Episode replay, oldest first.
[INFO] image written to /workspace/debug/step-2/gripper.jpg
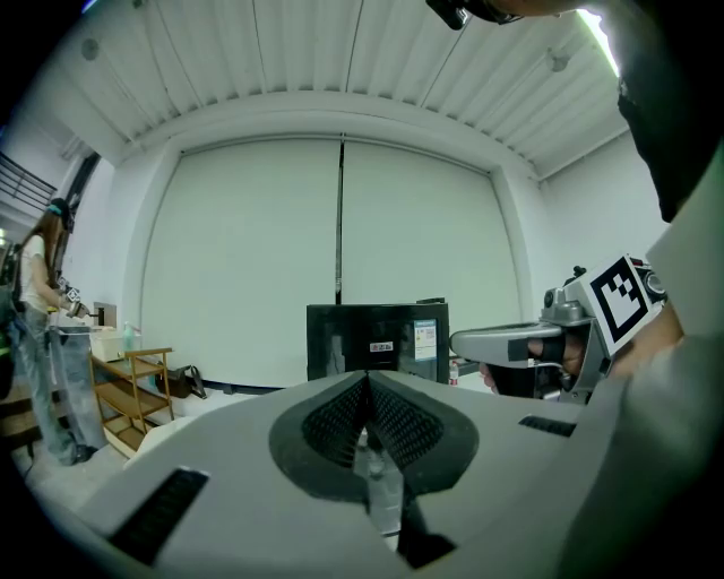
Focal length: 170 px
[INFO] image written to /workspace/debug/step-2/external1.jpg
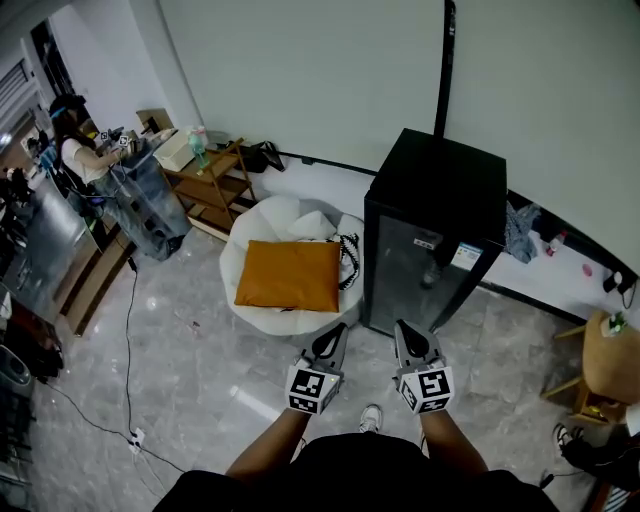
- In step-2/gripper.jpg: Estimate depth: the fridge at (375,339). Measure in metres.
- 0.41 m, roughly.
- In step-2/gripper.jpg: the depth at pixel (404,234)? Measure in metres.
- It's about 1.28 m away.
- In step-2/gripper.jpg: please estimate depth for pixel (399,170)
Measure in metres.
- 1.37 m.
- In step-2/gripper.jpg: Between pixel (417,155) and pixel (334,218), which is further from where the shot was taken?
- I'd go with pixel (417,155).
